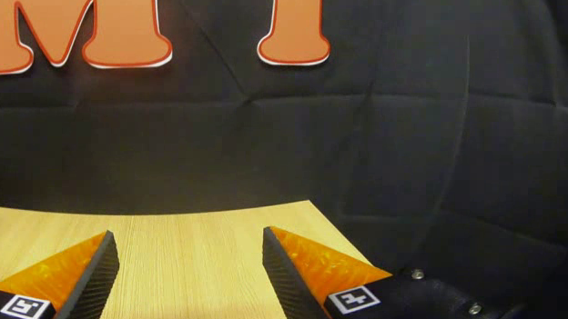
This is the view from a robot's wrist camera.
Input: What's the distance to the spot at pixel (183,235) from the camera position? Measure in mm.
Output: 610 millimetres
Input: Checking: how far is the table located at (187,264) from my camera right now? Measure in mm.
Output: 534 millimetres
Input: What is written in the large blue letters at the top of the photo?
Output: The large letters are orange rather than blue, and the visible ones appear to be an M and part of an I or a T.
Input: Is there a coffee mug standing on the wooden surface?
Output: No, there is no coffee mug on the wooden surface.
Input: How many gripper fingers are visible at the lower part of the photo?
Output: Two gripper fingers.
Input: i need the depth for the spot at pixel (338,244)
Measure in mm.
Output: 644 millimetres
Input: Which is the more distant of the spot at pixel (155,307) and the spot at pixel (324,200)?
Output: the spot at pixel (324,200)
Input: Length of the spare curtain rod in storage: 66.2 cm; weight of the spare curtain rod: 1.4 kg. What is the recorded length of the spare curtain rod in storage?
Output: The recorded length of the spare curtain rod is 66.2 cm.
